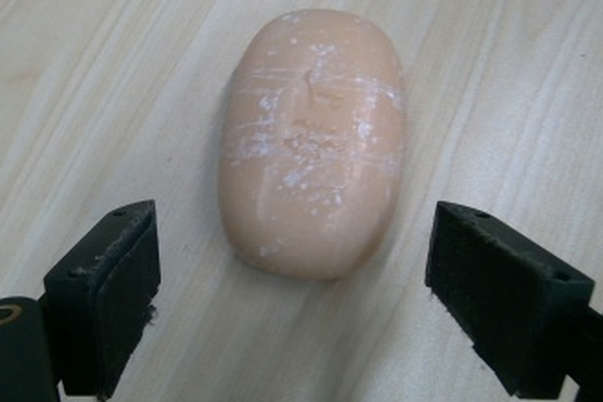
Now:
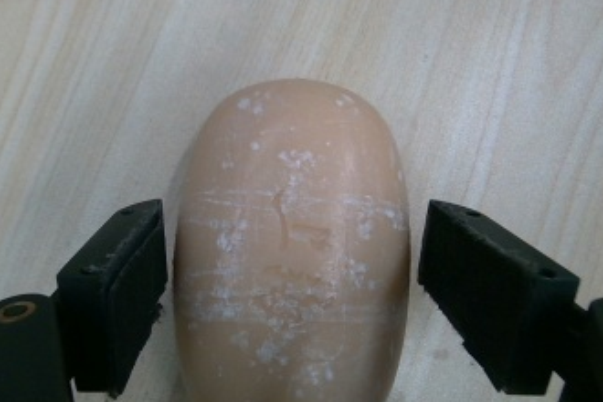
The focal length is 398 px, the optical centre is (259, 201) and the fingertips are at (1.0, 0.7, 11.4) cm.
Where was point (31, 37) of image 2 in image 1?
out of view
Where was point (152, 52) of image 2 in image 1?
out of view
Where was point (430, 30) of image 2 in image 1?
out of view
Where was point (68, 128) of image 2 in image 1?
[147, 48]
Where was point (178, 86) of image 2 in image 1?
[234, 24]
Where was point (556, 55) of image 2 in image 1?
[530, 20]
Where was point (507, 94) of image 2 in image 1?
[490, 44]
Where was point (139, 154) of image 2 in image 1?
[200, 70]
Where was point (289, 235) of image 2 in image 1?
[314, 99]
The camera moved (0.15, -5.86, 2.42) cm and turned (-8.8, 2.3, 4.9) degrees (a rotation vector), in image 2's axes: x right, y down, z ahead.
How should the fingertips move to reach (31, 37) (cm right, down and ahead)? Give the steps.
In image 1: out of view, so can't triangulate
Estimated depth ≈ 12.5 cm
Right of the camera = (x - centre x) * depth / focal length = (31 - 259) * 12.5 / 398 = -7.2 cm
Down from the camera = (y - centre y) * depth / focal length = (37 - 201) * 12.5 / 398 = -5.2 cm
From the fingertips = (right, down, depth) - fingertips = (-7.2, -5.2, 12.5) - (1.0, 0.7, 11.4) = (-8.2, -5.9, 1.1) cm
Between the fingers? no
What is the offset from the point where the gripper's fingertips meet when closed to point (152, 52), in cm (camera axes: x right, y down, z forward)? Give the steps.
In image 1: out of view, so can't triangulate
Estimated depth ≈ 12.4 cm
Right of the camera = (x - centre x) * depth / focal length = (152 - 259) * 12.4 / 398 = -3.3 cm
Down from the camera = (y - centre y) * depth / focal length = (52 - 201) * 12.4 / 398 = -4.6 cm
From the fingertips = (right, down, depth) - fingertips = (-3.3, -4.6, 12.4) - (1.0, 0.7, 11.4) = (-4.3, -5.3, 1.0) cm
Between the fingers? no
